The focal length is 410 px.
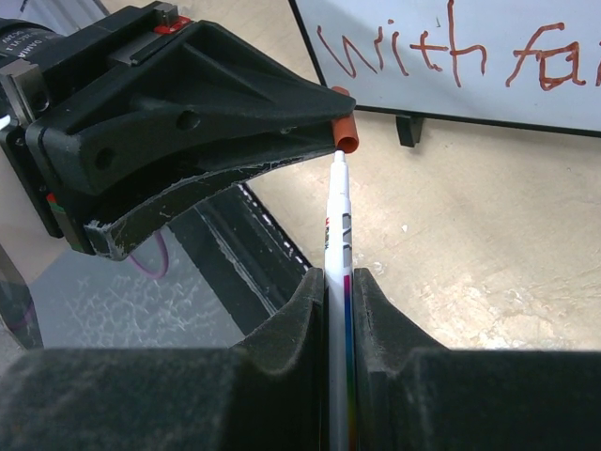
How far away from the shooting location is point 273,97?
0.600ft

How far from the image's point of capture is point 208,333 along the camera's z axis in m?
0.480

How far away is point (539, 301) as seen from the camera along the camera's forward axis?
0.306 m

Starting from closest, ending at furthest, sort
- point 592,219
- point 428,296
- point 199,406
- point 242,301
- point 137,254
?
1. point 199,406
2. point 592,219
3. point 428,296
4. point 242,301
5. point 137,254

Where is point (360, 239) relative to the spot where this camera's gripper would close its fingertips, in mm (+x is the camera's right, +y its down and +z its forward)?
(43, -5, 237)

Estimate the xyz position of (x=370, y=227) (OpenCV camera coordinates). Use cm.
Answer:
(6.6, 0.2, 37.9)

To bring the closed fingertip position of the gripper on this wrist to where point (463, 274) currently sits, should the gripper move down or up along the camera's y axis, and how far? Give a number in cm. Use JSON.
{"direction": "down", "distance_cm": 2.5}

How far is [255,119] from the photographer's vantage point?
0.172m

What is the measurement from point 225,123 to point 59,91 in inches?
2.17

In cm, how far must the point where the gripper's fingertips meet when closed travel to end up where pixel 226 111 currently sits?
7.8

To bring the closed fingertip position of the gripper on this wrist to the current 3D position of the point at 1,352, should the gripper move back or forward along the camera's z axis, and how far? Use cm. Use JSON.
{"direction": "back", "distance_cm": 2.3}

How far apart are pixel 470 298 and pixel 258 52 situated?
0.260 m

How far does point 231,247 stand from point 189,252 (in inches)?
2.46

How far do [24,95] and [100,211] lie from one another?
4.7 centimetres

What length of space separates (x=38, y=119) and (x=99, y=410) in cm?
13.1

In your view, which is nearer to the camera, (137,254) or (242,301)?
(242,301)

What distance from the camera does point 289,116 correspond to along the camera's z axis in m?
0.177

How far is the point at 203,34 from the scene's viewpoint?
0.610ft

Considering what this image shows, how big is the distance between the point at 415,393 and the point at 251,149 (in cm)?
16.8

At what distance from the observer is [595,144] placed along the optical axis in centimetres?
28.2

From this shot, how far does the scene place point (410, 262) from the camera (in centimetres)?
36.1

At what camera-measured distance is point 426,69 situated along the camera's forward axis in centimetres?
28.5

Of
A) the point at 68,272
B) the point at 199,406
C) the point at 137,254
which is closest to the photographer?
the point at 199,406

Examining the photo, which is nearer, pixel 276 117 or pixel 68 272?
pixel 276 117

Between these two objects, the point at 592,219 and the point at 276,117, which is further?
the point at 592,219

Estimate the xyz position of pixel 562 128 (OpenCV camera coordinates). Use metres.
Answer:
(0.185, -0.069, 0.269)

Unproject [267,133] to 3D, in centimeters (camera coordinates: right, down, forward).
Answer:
(-1.5, -4.2, 19.2)
